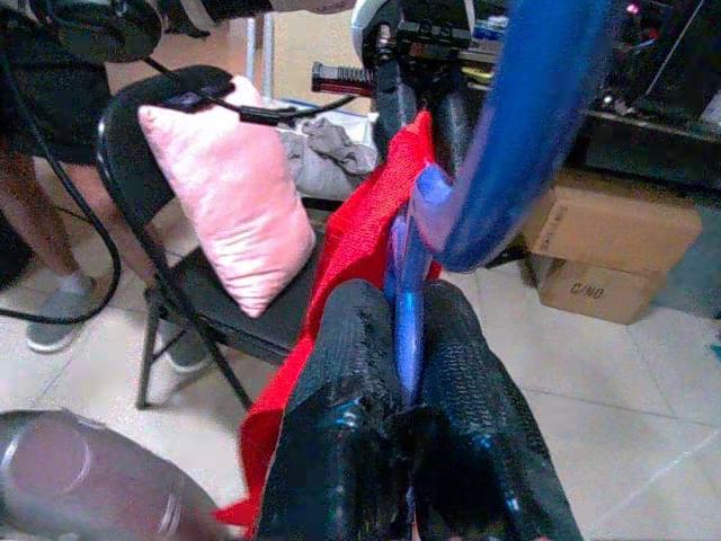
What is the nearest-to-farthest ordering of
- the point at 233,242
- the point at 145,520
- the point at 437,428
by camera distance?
the point at 437,428 → the point at 145,520 → the point at 233,242

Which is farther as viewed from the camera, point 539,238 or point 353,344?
point 539,238

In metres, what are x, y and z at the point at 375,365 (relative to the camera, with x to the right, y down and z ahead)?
(0.003, 0.014, 0.063)

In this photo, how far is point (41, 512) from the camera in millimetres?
294

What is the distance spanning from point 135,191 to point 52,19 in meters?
0.469

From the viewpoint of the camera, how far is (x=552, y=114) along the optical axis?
0.176 feet

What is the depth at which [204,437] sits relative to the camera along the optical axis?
38.52 inches

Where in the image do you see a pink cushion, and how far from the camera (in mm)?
(231, 197), 764 mm

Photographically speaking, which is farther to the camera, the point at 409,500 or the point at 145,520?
the point at 145,520

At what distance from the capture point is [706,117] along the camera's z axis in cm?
109.3

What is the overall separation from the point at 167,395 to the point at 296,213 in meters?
0.546

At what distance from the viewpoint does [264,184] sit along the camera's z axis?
799 millimetres

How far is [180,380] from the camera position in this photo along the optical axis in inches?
42.71

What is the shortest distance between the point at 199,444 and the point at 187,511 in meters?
0.596

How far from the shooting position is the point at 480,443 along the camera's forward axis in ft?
0.185

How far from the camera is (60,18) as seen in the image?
9.80 inches

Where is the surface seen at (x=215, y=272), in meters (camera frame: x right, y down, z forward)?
(-0.279, 0.013, 0.895)

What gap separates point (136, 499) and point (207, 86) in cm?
65.3
